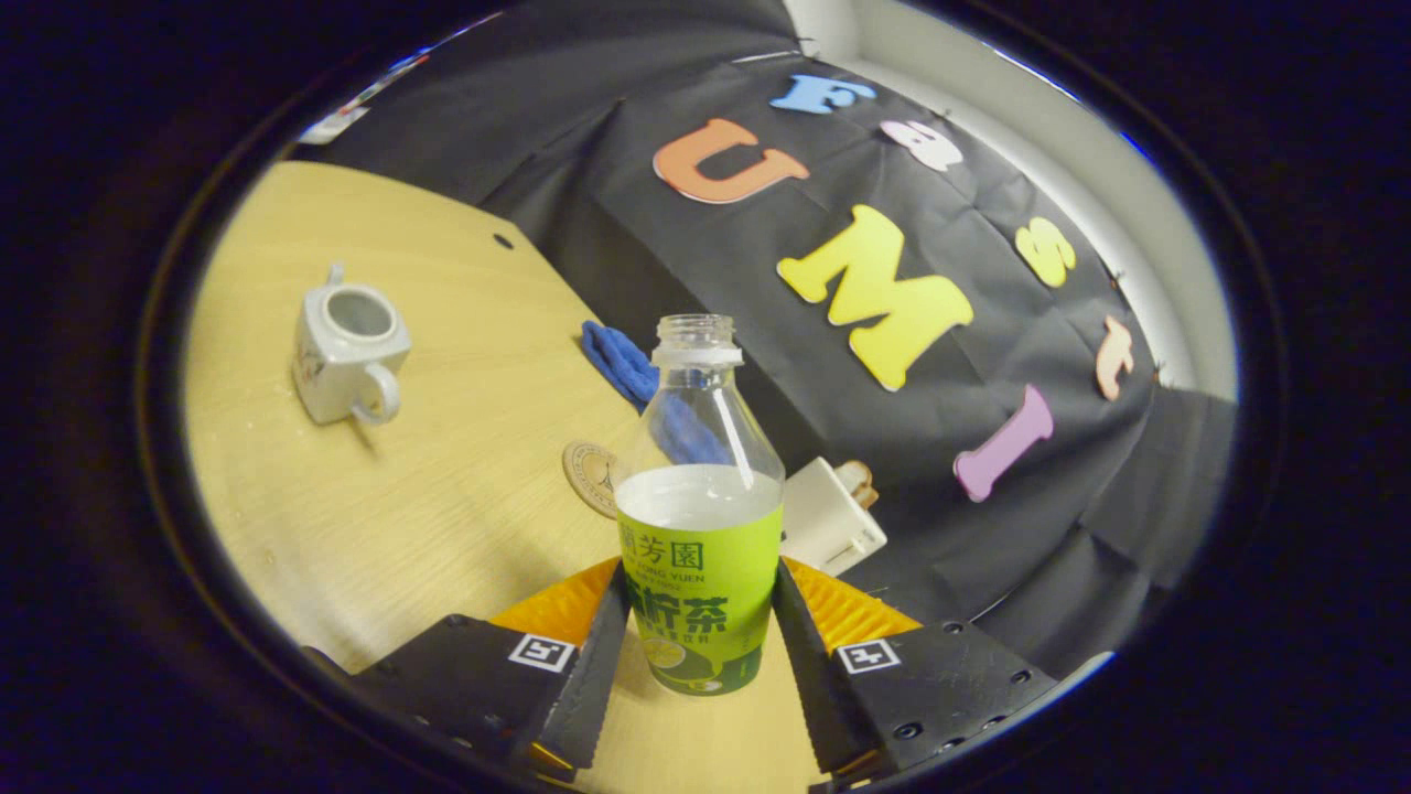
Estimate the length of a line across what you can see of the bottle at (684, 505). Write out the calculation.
Real size ≈ 5.2 cm
Edge pixels: (617, 505), (781, 505)
Size in the image = 781 - 617 = 164 px
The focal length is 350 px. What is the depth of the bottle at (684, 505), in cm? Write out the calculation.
Distance = focal length · real size / size in the image = 350 · 5.2 / 164 = 11.1 cm
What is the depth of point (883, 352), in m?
0.62
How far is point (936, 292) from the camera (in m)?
0.60
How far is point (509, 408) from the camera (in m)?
0.30
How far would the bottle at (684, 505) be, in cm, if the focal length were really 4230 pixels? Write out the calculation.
Distance = focal length · real size / size in the image = 4230 · 5.2 / 164 = 134.1 cm
